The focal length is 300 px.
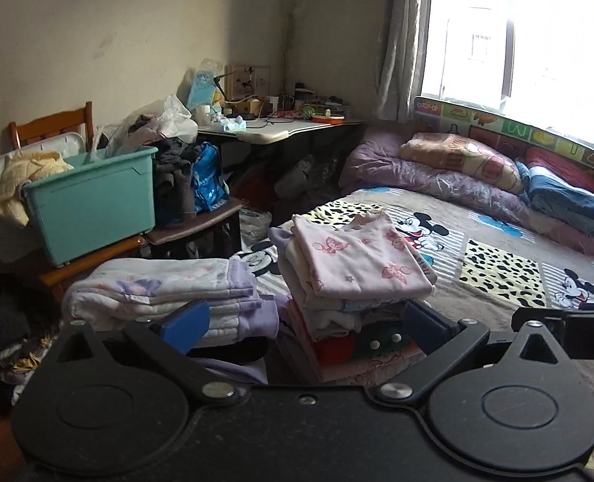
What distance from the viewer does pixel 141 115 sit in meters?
1.047

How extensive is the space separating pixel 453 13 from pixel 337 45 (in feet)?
2.500

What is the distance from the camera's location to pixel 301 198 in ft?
5.771

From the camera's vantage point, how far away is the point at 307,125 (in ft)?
4.481

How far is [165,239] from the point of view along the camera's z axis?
3.213 feet

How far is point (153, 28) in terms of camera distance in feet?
3.442

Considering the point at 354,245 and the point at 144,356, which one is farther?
the point at 354,245

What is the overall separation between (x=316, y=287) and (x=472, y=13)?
1.816 meters

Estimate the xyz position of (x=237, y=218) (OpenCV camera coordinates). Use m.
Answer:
(-0.258, -0.097, 1.288)

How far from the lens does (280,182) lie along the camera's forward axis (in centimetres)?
183.7

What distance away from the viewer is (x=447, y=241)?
2.761ft

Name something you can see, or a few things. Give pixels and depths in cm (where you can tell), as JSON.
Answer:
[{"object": "teal bin", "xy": [92, 203], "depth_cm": 76.3}, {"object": "cluttered desk", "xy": [281, 126]}]

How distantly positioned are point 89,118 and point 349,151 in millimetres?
1350

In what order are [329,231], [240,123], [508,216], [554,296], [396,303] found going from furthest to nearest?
[240,123], [508,216], [554,296], [329,231], [396,303]

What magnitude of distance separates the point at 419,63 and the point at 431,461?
5.932ft

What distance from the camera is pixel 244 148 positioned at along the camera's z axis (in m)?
1.856

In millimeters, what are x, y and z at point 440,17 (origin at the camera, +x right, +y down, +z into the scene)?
(813, -1273, 1217)
